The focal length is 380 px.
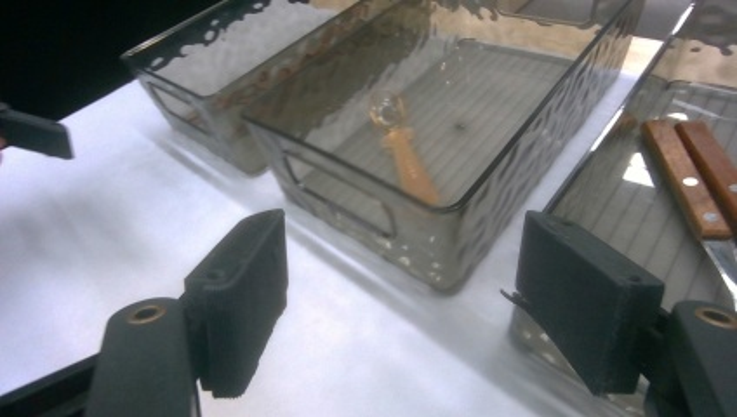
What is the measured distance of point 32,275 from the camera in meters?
0.281

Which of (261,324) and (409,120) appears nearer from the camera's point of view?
(261,324)

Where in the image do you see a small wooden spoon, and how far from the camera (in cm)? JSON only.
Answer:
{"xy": [400, 155], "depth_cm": 27.5}

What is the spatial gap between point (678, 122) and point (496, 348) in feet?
0.638

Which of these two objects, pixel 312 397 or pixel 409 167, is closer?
pixel 312 397

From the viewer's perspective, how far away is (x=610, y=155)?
20.8 cm

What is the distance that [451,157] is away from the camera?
11.05 inches

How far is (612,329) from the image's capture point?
6.9 centimetres

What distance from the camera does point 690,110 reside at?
0.877 ft

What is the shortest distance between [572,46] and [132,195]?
40.2 centimetres

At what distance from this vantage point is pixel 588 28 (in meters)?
0.310

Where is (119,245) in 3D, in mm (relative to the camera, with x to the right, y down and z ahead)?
(-189, 28, 286)

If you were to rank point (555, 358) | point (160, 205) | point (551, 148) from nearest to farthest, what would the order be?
1. point (555, 358)
2. point (551, 148)
3. point (160, 205)

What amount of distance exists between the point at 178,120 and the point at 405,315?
10.62 inches

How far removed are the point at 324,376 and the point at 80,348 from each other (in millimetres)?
160

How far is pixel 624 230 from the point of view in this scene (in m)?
0.217

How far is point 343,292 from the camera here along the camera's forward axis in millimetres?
226

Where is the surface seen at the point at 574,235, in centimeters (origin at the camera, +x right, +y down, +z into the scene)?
(4.6, 0.6, 8.4)
